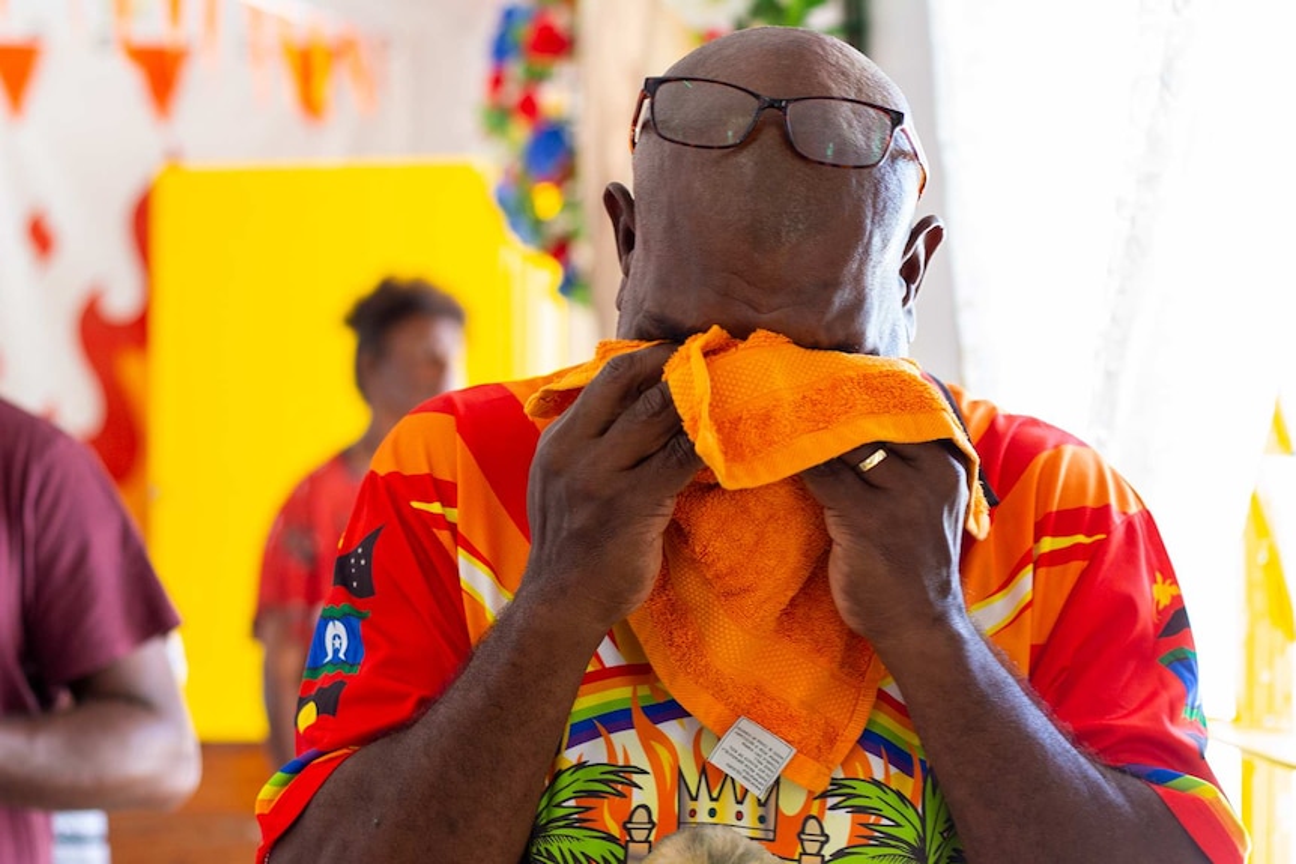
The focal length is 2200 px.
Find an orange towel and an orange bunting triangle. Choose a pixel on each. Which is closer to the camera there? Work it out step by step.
Orange towel: pixel (770, 531), depth: about 133.9 cm
Orange bunting triangle: pixel (310, 74), depth: about 405.0 cm
Compare the depths: 133.9 < 405.0
Closer to the camera: orange towel
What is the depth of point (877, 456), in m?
1.314
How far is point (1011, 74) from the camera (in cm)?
170.5
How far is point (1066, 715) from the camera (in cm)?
135.5
